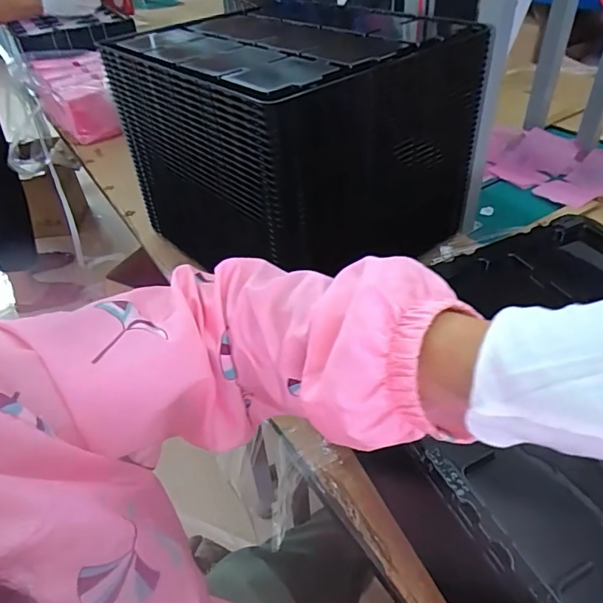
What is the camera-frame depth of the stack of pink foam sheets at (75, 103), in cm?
114.9
